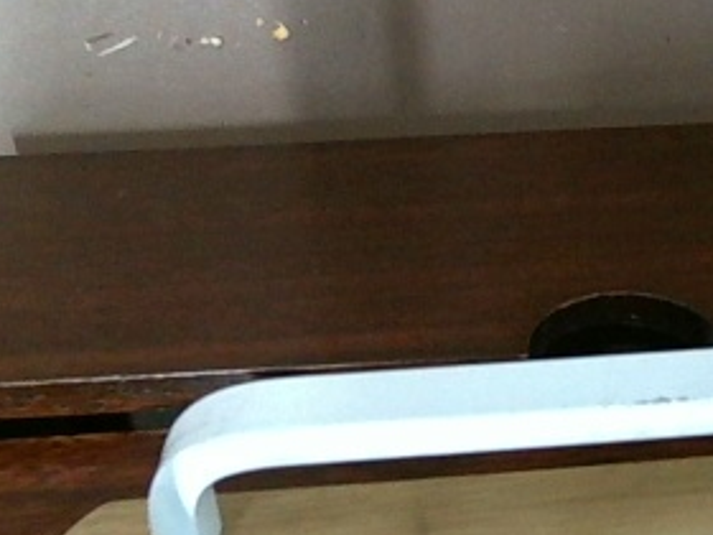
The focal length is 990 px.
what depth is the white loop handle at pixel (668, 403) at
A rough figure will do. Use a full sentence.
The distance between the lens and the white loop handle at pixel (668, 403) is 5in.
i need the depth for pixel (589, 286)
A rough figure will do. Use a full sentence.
The depth of pixel (589, 286) is 8in.
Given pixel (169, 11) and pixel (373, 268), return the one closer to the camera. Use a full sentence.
For pixel (169, 11) versus pixel (373, 268), closer to the camera is pixel (373, 268).
